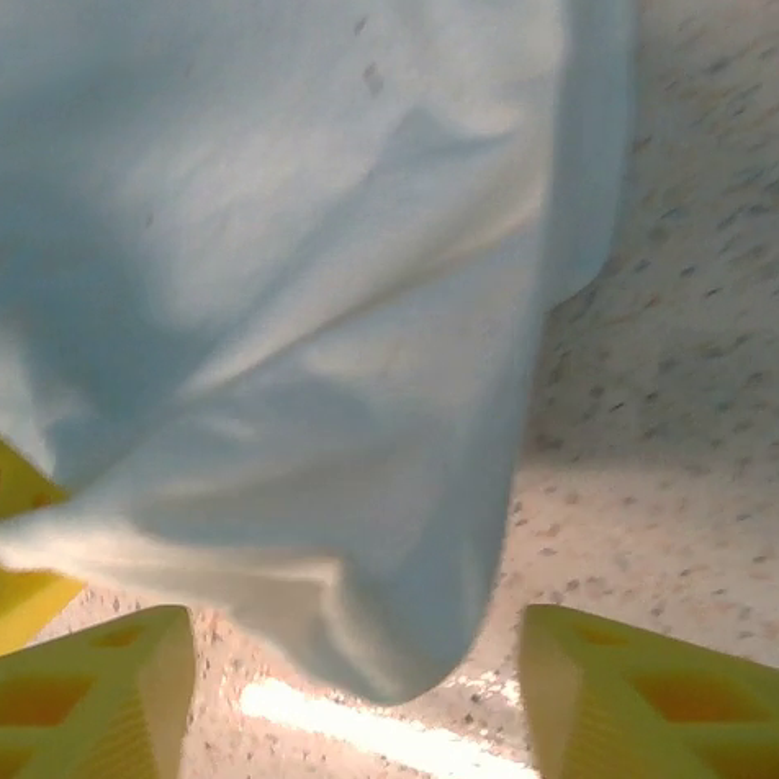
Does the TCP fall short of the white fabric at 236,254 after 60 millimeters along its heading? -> yes
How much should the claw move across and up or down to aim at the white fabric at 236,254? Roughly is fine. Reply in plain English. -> In the wrist camera view, aligning the jaws with the white fabric at 236,254 takes a move of 34 millimeters to the left and 28 millimeters up.
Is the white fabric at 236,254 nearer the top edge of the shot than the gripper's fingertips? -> Yes.
